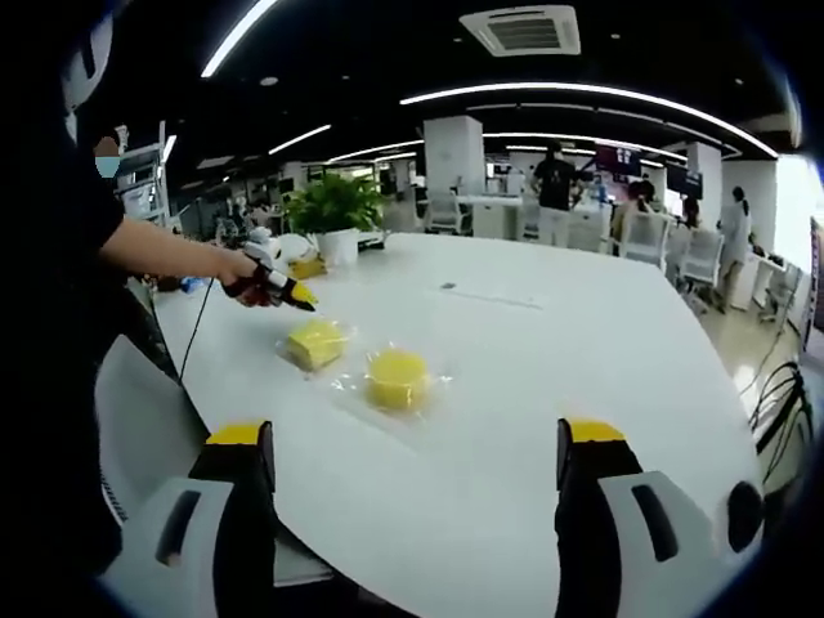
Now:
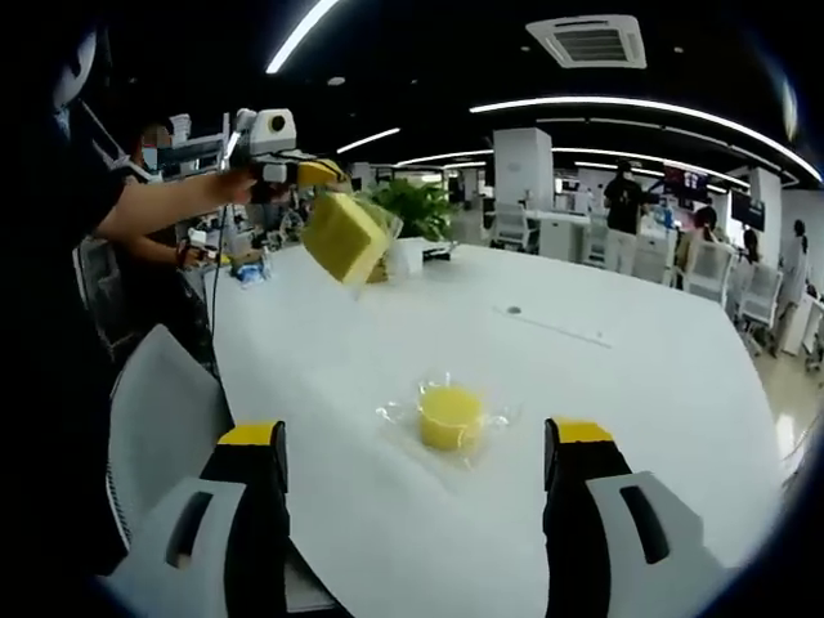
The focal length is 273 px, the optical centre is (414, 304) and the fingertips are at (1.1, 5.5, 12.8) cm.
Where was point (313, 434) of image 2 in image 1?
[277, 414]
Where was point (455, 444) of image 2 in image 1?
[405, 402]
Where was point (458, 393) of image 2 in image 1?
[403, 356]
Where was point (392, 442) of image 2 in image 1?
[348, 409]
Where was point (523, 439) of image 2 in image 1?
[468, 392]
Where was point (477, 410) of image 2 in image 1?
[421, 369]
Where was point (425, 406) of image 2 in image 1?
[373, 372]
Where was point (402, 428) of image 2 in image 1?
[356, 396]
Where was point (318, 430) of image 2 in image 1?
[281, 410]
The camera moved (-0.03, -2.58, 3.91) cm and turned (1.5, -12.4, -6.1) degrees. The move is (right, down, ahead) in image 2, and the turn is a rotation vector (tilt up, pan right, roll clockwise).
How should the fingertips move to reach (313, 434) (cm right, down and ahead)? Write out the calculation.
Same point in image 1: (277, 414)
Lens distortion: too large to triangulate
Depth by eye ≈ 31.1 cm
Right of the camera ≈ -13.2 cm
Down from the camera ≈ 17.1 cm
From the fingertips = (right, down, depth) - fingertips = (-13.2, 17.1, 31.1) - (1.1, 5.5, 12.8) = (-14.3, 11.6, 18.3) cm
Would closing now pinch that exact spot? no
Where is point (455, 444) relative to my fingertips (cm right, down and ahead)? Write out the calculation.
Same point in image 1: (405, 402)
Lens distortion: too large to triangulate
Depth by eye ≈ 27.8 cm
Right of the camera ≈ 4.7 cm
Down from the camera ≈ 15.9 cm
From the fingertips = (right, down, depth) - fingertips = (4.7, 15.9, 27.8) - (1.1, 5.5, 12.8) = (3.6, 10.4, 15.0) cm
Would closing now pinch that exact spot? no
